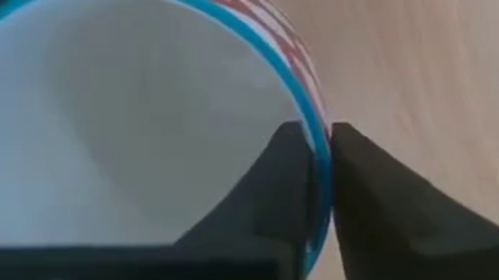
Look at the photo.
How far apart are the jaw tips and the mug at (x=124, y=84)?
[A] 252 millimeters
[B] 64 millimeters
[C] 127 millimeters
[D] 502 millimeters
B
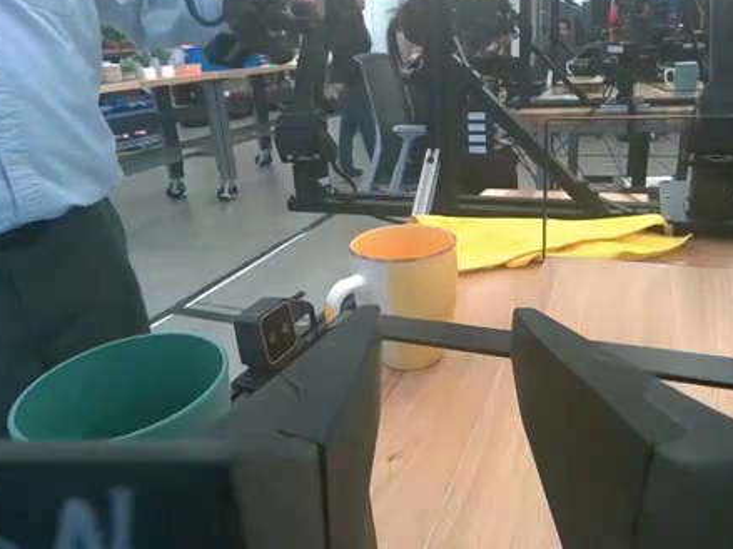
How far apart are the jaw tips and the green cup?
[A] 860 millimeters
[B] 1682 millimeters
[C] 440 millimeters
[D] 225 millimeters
D
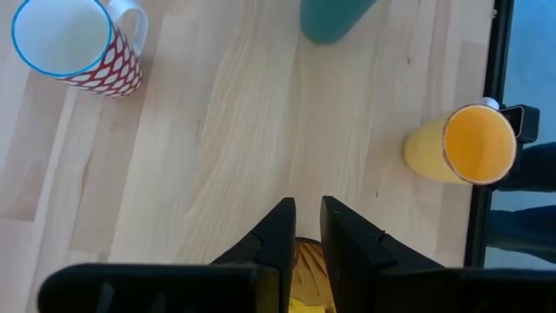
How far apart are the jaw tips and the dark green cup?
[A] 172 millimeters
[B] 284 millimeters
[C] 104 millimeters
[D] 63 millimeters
B
